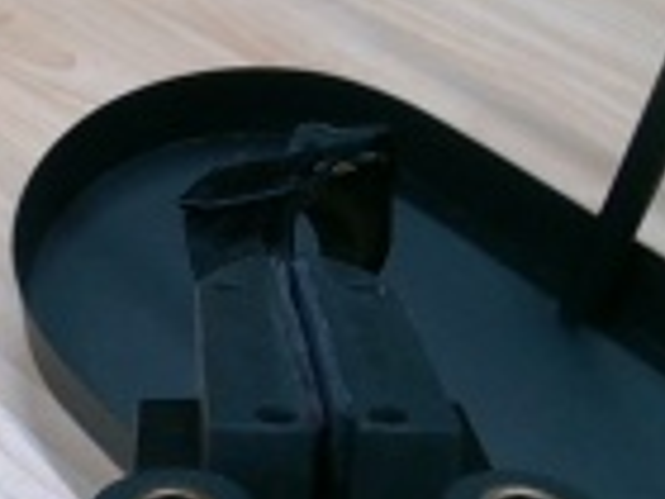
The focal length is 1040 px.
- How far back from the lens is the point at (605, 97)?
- 16.6 in
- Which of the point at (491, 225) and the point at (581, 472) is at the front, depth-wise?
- the point at (581, 472)
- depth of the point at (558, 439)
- 11.8 in
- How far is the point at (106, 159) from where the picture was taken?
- 13.8 in
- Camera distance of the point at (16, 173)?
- 14.0 in
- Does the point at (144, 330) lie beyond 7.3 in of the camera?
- yes
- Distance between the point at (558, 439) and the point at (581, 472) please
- 0.5 in
